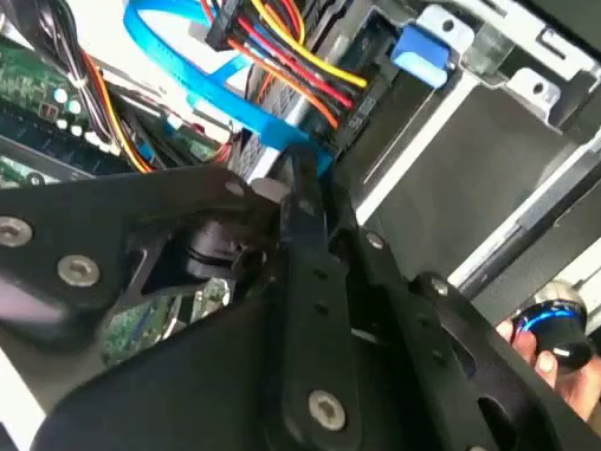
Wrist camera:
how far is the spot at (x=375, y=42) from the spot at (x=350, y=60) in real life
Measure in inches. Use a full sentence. Between the spot at (x=350, y=60) and the spot at (x=375, y=42), the distance is 0.4 inches.
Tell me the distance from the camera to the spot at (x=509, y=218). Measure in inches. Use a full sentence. The spot at (x=509, y=218) lies at roughly 6.3 inches from the camera.
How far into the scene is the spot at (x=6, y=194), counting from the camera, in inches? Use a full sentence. Measured from the camera, the spot at (x=6, y=194) is 2.9 inches away.
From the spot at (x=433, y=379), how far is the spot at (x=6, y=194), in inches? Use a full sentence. The real-world distance between the spot at (x=433, y=379) and the spot at (x=6, y=194) is approximately 3.0 inches.
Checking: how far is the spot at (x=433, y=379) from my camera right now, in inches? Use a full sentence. The spot at (x=433, y=379) is at a depth of 3.1 inches.
